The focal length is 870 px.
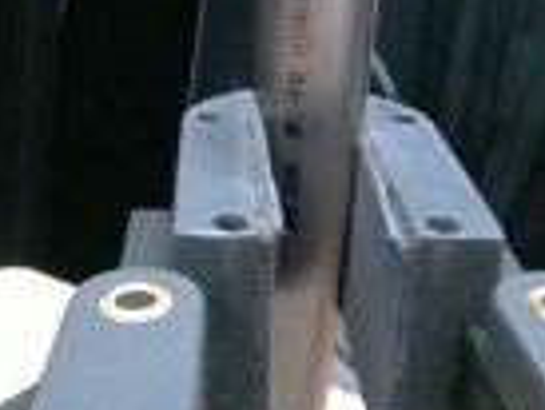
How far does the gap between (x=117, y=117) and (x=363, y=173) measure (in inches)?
59.11

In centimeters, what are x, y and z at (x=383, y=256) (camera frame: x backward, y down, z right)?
(-8.2, 0.5, 1.0)

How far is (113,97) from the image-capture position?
1.544 metres

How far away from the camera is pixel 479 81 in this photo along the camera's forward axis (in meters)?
2.101

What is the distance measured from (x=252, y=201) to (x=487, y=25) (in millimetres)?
2081

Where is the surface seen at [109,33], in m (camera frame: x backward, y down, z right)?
(-1.509, -0.305, -0.292)

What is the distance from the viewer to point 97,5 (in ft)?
4.924

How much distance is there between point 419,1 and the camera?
197.0cm

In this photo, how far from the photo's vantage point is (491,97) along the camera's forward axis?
209.6 centimetres

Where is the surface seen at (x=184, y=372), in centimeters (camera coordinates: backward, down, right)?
(-6.2, 1.1, -0.6)

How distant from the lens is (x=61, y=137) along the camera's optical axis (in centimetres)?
161.2

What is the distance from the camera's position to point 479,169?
216.0 cm

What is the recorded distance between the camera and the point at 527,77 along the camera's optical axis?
204.1 centimetres

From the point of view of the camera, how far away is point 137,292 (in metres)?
0.070
